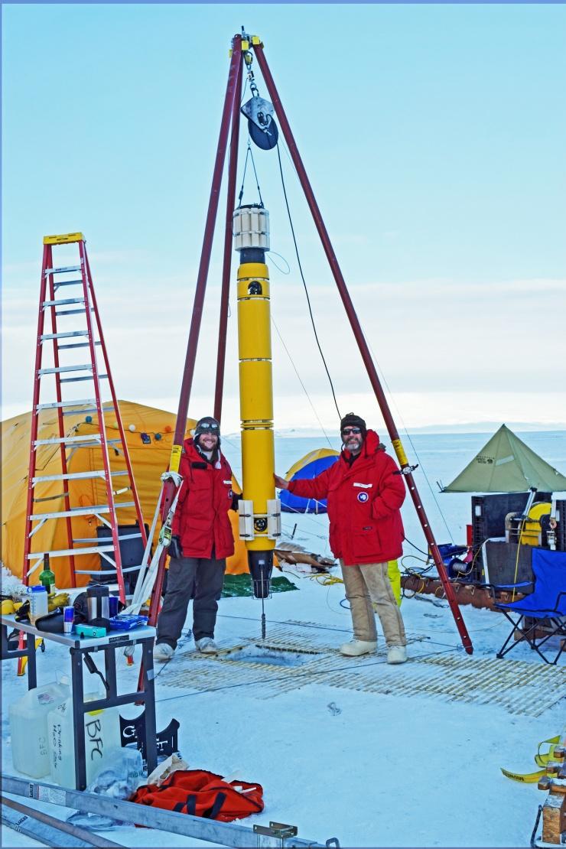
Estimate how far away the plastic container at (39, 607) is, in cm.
544.5
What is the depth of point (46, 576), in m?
5.914
